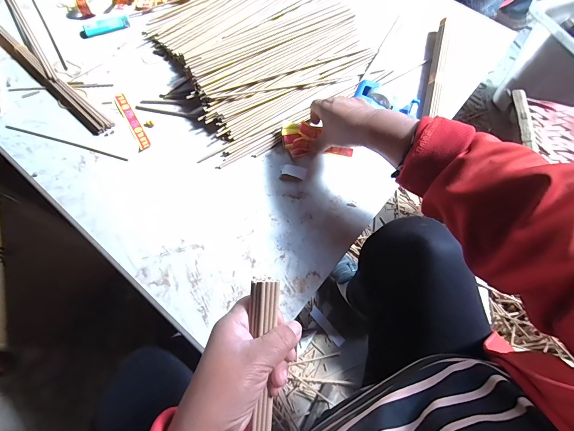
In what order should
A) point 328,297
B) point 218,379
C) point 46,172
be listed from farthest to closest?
point 328,297, point 46,172, point 218,379

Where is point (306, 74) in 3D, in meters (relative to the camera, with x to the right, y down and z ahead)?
(0.033, -0.235, 0.502)

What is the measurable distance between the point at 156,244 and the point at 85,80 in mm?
319

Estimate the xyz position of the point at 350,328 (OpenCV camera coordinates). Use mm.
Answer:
(165, 291, 774)

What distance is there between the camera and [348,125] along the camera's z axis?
367mm

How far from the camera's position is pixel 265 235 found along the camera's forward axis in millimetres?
408

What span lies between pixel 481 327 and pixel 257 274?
0.268 meters

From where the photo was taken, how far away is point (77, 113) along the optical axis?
1.522 feet

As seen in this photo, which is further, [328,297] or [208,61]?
[328,297]

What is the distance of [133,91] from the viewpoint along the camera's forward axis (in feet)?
1.608

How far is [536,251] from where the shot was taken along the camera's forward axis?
23.4cm

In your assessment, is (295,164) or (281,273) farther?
(295,164)

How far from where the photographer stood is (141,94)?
0.489 meters

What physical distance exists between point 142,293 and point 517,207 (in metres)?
0.404

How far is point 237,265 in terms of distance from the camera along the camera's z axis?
39.1 cm

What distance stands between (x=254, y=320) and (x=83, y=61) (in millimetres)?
539

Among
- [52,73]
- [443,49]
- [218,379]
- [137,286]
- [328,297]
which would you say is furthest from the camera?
[328,297]

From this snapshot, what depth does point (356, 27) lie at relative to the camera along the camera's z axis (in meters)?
0.546

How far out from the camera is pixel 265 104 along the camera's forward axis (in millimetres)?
474

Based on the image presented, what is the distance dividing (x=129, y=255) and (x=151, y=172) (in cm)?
12.4

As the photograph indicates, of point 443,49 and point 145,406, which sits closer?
point 145,406

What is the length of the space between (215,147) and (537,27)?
0.990m

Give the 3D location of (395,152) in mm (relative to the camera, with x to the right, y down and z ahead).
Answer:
(120, -70, 332)
